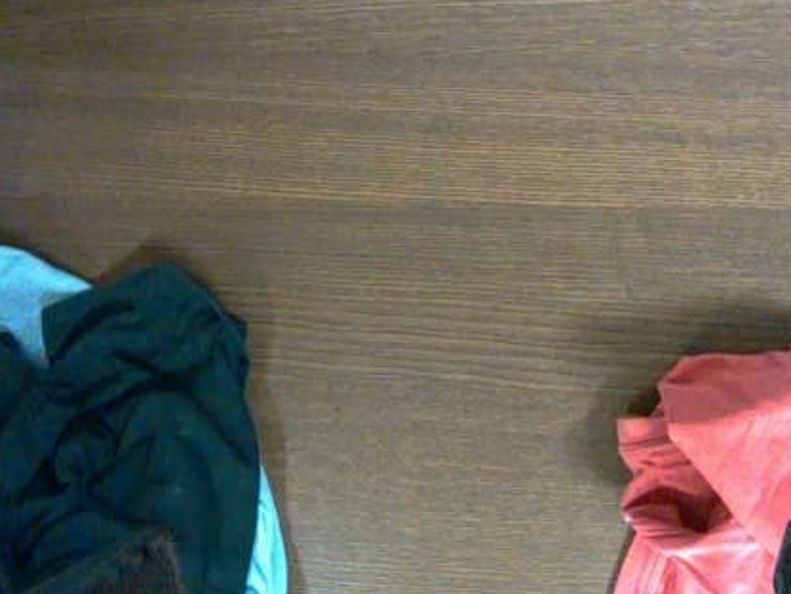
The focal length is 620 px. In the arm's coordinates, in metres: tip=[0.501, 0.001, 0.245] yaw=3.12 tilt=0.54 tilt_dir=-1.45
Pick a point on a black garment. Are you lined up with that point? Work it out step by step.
Black garment: pixel (35, 461)
Where the gripper would land: (517, 434)
Error right in the picture ≈ -0.252 m
Error up in the picture ≈ -0.017 m
Picture right, in the arm's axes = (cos(yaw), sin(yaw)) = (cos(3.12), sin(3.12)) = (-1.000, 0.022)
Picture up, in the arm's axes = (-sin(yaw), cos(yaw)) = (-0.022, -1.000)
Move = error right × picture right + error up × picture up = -0.252 × (-1.000, 0.022) + (-0.017) × (-0.022, -1.000) = (0.252, 0.011) m
Goal = tip + move = (0.501, 0.001) + (0.252, 0.011) = (0.753, 0.012) m
Length of the move = √(0.252² + 0.011²) = 0.252 m
Lined up (within 0.02 m)? 0.252 ≥ 0.02, so no
